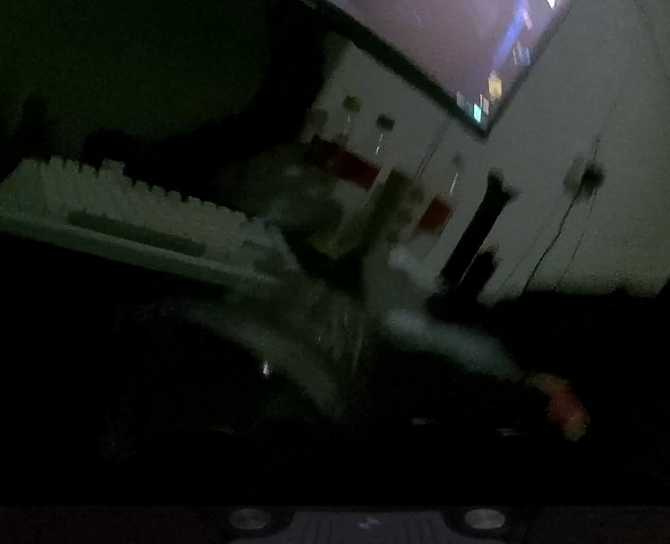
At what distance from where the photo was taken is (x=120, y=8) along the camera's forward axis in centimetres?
39.4

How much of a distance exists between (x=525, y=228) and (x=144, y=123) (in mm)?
937

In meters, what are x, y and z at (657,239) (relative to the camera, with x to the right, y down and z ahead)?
(1.516, -0.193, 1.444)

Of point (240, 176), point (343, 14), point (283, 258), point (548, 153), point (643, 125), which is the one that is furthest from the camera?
point (643, 125)

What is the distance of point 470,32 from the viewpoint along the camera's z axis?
37.4cm

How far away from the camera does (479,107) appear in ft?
1.435

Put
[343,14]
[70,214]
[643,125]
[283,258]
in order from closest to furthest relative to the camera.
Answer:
[70,214], [343,14], [283,258], [643,125]

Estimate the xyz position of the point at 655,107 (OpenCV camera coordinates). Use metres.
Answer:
(1.194, -0.668, 1.063)

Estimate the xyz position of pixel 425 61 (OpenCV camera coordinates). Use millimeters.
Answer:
(91, -225, 374)

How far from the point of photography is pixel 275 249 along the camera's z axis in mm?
415

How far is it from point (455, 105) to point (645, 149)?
129.4 cm

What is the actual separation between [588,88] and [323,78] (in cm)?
79.3

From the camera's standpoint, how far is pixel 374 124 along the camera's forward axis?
24.23 inches

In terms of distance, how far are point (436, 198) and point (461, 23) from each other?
0.312 metres

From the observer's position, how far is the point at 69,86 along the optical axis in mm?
410

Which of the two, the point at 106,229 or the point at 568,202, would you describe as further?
the point at 568,202

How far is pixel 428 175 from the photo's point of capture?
0.772 metres

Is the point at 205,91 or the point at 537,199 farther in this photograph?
the point at 537,199

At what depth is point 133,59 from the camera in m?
0.440

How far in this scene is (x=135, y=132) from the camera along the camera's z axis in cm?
49.0

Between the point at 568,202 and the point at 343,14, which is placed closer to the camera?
the point at 343,14

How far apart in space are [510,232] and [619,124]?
602mm

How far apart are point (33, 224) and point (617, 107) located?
1411 millimetres
